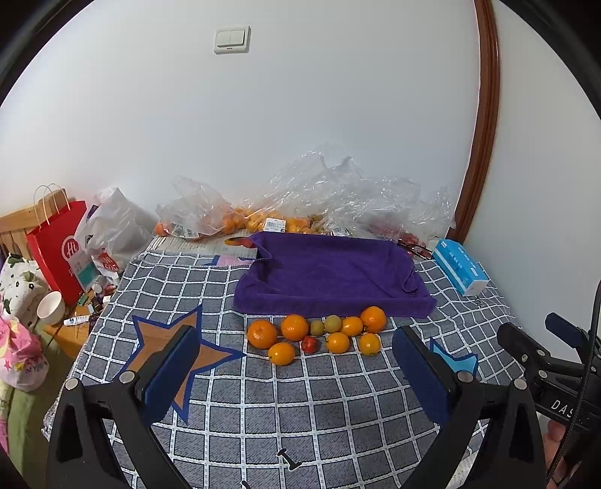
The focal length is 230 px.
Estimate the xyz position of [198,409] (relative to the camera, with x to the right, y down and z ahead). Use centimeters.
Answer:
(-11.7, 17.8, 21.6)

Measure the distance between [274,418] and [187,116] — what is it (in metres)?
0.666

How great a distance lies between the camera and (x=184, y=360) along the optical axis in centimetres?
8.5

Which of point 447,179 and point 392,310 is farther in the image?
point 447,179

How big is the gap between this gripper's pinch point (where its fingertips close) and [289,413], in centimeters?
17.5

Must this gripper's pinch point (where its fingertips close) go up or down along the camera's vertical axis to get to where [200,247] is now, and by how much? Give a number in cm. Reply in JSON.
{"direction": "up", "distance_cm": 6.6}

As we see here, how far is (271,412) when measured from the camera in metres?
0.229

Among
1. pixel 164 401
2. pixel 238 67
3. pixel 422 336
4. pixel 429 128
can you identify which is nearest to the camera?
pixel 164 401

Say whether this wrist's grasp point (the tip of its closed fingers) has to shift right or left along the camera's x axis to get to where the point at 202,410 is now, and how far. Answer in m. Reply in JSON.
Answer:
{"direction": "left", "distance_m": 0.111}

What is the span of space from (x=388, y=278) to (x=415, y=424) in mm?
310

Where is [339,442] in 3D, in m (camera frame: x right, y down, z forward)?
(0.050, 0.210, 0.203)

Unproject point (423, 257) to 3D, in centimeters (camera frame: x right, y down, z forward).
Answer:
(33.5, -0.8, 54.2)

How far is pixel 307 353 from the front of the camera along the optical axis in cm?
31.0

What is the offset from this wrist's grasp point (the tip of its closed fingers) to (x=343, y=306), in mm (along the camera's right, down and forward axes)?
(76, 39, 234)

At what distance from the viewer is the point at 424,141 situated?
0.546m

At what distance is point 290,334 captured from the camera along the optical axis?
318 mm

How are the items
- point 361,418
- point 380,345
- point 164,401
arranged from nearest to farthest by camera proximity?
point 164,401 → point 361,418 → point 380,345

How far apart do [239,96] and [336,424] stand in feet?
2.222

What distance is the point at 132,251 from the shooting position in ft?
1.724

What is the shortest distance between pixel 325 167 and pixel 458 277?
0.409 meters

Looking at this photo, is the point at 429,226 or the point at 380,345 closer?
the point at 380,345

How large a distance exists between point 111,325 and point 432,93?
0.942 m

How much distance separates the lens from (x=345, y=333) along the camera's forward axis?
0.332m

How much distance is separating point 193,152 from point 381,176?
532 mm

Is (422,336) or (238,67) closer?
(422,336)

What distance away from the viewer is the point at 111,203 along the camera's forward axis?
43.0cm

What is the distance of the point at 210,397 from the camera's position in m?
0.232
